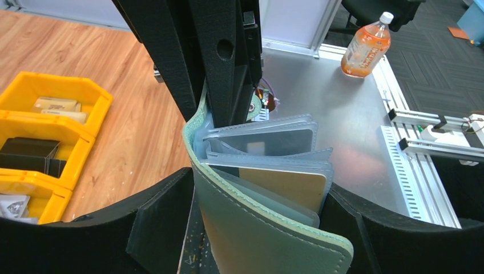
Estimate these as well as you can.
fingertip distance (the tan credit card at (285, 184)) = 2.1 in
